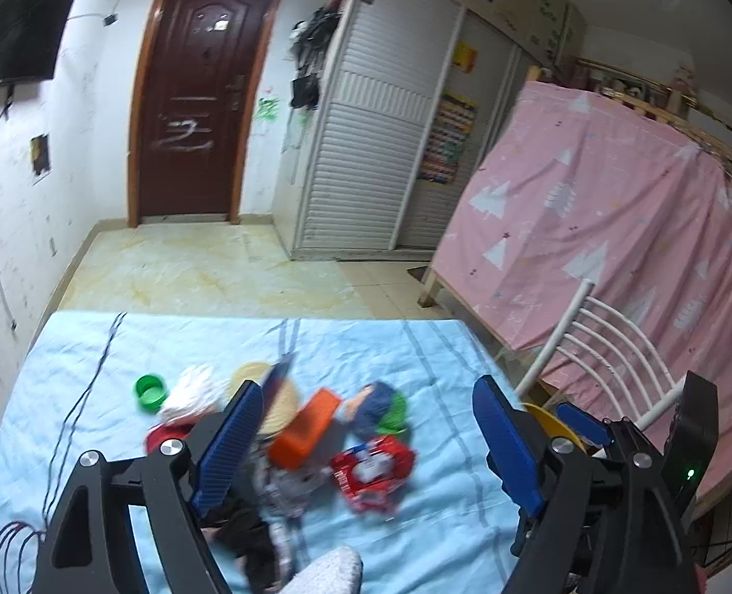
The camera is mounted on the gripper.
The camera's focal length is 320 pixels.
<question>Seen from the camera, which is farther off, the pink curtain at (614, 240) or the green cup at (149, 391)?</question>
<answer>The pink curtain, it's more distant.</answer>
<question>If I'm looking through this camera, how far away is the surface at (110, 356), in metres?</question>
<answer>0.24 metres.</answer>
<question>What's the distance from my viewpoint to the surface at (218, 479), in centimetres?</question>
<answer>Estimated at 7 centimetres.</answer>
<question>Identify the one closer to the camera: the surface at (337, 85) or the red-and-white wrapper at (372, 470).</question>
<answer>The red-and-white wrapper at (372, 470) sits closer.</answer>
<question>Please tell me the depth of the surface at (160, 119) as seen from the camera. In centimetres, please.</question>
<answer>Around 157 centimetres.</answer>
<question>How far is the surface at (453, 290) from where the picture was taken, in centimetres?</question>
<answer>It's about 169 centimetres away.</answer>
